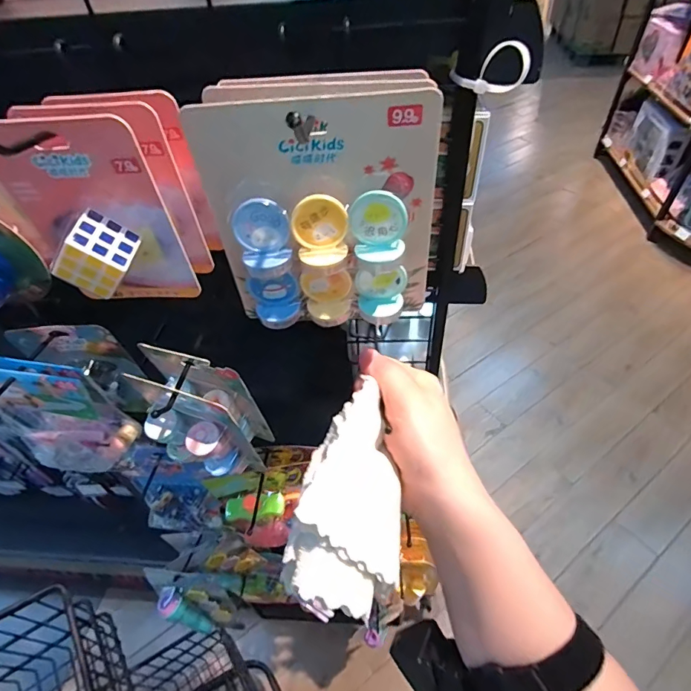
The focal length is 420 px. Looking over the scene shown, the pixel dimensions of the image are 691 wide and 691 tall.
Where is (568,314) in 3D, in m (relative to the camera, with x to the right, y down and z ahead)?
(1.249, -0.173, 2.377)

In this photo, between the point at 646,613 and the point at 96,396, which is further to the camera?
the point at 646,613

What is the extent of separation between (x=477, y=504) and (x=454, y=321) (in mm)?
2226

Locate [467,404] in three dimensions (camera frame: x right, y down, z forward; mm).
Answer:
(545, 264, 1895)

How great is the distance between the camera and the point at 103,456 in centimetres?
40.9

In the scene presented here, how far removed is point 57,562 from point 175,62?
162.4cm

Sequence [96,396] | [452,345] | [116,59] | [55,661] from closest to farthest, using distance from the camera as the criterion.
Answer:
[116,59] → [96,396] → [55,661] → [452,345]

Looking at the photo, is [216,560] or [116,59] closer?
[116,59]

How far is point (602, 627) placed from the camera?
1.309 meters

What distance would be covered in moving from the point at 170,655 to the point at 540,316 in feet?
7.332

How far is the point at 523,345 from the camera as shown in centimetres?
224.7

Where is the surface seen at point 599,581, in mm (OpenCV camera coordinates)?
(850, 790, 1422)

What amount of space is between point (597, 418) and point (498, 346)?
1.851ft

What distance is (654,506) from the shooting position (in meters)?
1.607

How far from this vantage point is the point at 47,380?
34.1 centimetres

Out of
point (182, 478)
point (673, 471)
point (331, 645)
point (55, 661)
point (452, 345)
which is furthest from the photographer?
point (452, 345)

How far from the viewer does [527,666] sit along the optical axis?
22.7 centimetres

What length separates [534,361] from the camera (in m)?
2.152

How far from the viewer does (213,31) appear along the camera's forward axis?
0.815 feet

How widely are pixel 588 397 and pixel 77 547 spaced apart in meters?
2.143

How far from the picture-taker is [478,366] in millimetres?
2113

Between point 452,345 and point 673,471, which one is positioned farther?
point 452,345

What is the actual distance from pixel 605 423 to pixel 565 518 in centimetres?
55.0
